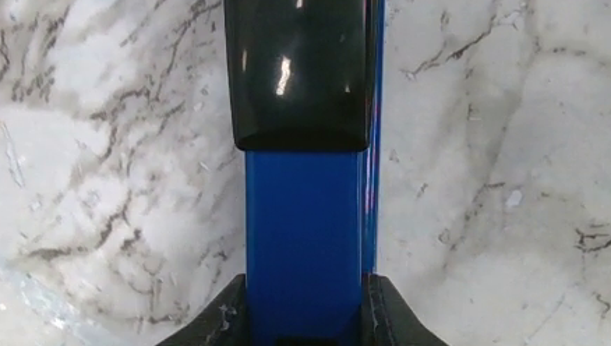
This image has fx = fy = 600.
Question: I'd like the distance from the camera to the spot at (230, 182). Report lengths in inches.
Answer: The spot at (230, 182) sits about 6.4 in away.

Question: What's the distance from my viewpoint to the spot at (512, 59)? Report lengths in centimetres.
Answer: Close to 16.8 cm.

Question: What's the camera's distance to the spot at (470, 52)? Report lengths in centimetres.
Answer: The spot at (470, 52) sits about 16.7 cm away.

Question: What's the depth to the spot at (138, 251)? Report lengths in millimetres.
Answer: It's about 163 mm away.

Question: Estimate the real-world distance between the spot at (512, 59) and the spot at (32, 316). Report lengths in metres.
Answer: Just about 0.148 m.

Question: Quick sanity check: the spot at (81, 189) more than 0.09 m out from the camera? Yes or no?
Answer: Yes

